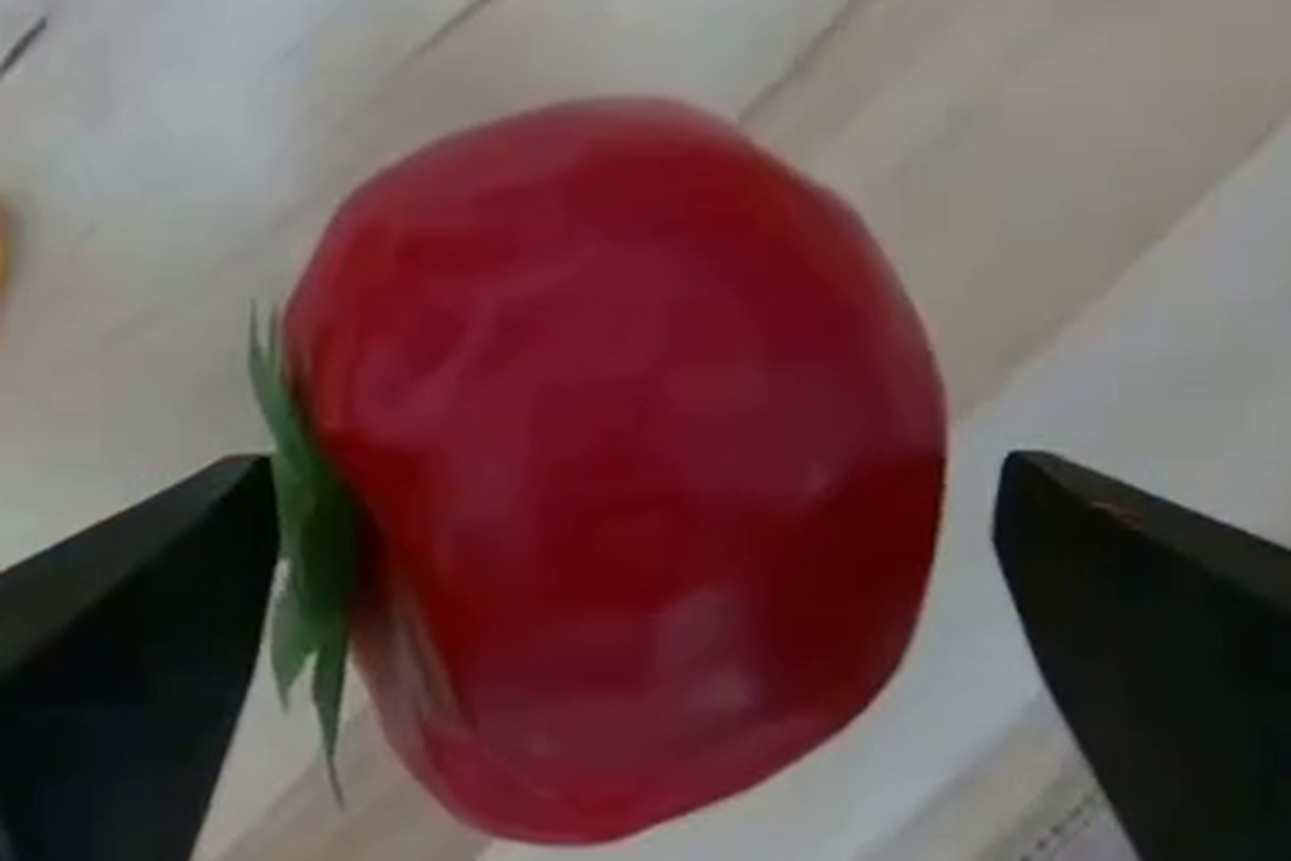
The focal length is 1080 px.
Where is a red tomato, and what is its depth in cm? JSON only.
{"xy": [608, 462], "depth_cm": 7.8}
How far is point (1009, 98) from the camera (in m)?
0.14
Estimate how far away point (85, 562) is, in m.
0.08
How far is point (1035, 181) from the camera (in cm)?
14.4
